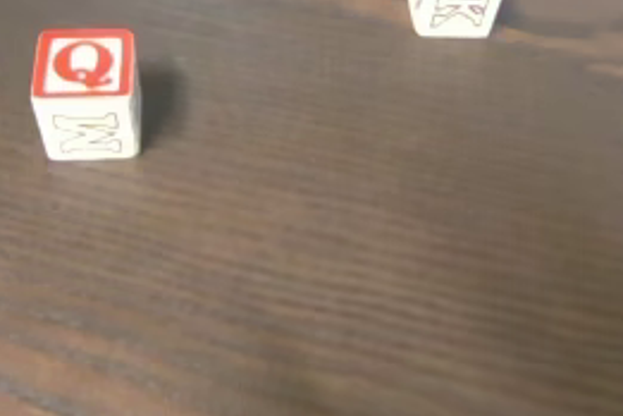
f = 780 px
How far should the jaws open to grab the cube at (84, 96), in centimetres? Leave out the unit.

3.2

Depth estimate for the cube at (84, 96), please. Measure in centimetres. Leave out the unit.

23.4

